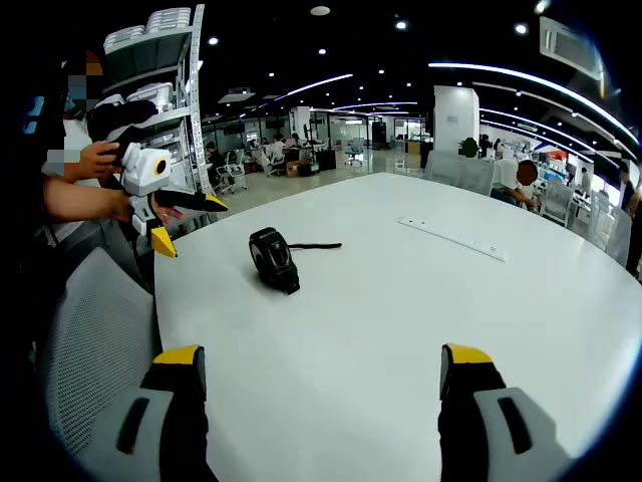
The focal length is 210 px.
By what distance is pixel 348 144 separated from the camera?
5643 mm

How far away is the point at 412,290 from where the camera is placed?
30.8 centimetres

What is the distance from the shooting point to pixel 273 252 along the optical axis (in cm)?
31.0

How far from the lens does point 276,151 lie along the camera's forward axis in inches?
201.91

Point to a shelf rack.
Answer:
[150,61]

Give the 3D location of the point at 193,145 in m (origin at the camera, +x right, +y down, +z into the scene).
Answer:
(-0.654, -0.511, 0.821)

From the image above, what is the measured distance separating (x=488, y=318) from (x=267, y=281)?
358 millimetres

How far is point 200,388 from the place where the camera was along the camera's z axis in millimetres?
69

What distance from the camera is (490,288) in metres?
0.284

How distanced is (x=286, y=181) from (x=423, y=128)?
4226 millimetres

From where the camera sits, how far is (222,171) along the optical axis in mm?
4278

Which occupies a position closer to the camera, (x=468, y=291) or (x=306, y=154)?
(x=468, y=291)

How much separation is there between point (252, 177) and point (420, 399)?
19.971 feet

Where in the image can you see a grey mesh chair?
(90, 311)

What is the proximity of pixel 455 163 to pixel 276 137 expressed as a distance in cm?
592.7

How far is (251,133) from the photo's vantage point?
5441mm

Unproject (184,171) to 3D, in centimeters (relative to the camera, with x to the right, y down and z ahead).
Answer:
(-83.7, -45.7, 100.8)

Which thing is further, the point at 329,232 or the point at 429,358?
the point at 329,232
